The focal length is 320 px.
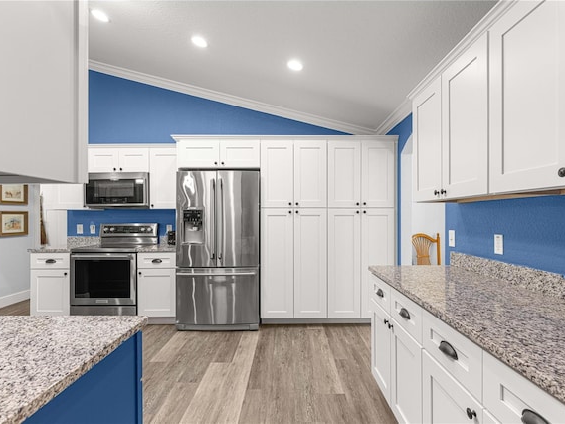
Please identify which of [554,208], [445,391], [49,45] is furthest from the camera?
[554,208]

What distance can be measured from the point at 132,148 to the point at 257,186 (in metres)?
1.70

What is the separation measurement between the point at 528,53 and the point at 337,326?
316 centimetres

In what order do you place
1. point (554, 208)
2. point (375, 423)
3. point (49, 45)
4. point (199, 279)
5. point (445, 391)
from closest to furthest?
1. point (49, 45)
2. point (445, 391)
3. point (554, 208)
4. point (375, 423)
5. point (199, 279)

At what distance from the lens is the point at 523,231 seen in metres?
1.72

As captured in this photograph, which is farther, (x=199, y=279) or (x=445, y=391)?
(x=199, y=279)

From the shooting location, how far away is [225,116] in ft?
14.5

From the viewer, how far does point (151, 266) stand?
3.76 meters

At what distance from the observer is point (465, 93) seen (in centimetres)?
167

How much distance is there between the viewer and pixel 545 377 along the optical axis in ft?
2.50

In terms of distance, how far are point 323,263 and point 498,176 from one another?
8.13ft

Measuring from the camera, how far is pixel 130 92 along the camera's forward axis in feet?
14.6

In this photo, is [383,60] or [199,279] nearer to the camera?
[383,60]

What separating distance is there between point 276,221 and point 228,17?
2.06 m

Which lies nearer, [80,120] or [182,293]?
[80,120]

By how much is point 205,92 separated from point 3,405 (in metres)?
4.25

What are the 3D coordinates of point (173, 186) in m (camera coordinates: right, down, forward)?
(-1.36, -0.32, 4.05)

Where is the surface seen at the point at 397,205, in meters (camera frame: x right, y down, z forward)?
(1.36, -0.08, 3.78)

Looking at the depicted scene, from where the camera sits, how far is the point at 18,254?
5109 mm

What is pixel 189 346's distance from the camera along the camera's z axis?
3.20m

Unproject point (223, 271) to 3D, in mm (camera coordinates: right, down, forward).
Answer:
(-654, 657, 3572)

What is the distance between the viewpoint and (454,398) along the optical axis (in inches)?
46.5

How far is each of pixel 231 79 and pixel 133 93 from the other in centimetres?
159
